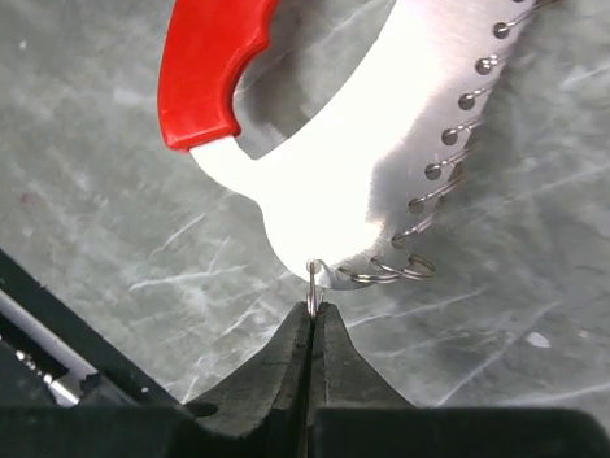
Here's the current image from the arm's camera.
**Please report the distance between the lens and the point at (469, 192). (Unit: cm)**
16.9 centimetres

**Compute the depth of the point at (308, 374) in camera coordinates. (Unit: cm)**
9.6 centimetres

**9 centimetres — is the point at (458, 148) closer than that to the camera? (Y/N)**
N

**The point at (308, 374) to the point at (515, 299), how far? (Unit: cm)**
10.9 centimetres

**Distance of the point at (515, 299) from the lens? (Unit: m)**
0.176 metres

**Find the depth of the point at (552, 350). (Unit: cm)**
17.8 centimetres

